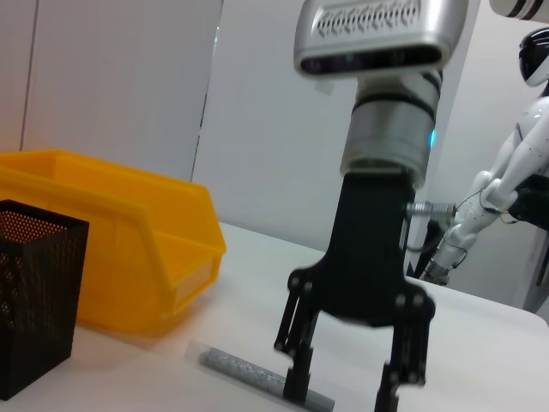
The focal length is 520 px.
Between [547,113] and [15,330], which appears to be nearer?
[15,330]

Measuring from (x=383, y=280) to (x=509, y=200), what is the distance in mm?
1681

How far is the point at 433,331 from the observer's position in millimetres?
617

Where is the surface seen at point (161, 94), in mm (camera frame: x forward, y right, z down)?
(775, -158, -167)

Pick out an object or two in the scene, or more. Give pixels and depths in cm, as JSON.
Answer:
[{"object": "knife", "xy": [249, 374], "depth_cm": 41.9}, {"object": "can", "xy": [111, 257], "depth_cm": 44.2}]

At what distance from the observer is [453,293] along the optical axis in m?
0.78

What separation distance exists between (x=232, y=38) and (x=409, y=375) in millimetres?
696

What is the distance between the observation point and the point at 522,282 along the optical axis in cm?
200.5

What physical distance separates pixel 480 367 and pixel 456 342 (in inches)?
2.21

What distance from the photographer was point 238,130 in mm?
901

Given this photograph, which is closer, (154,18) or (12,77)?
(12,77)

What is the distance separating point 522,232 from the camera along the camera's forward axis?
2.48m

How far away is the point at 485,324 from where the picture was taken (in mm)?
679

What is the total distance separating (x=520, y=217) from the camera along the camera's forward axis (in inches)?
76.36

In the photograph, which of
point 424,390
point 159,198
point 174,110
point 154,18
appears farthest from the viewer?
point 174,110

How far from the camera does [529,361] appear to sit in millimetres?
589

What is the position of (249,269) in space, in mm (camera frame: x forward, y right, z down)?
(698, -26, 83)

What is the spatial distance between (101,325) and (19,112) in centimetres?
23.3
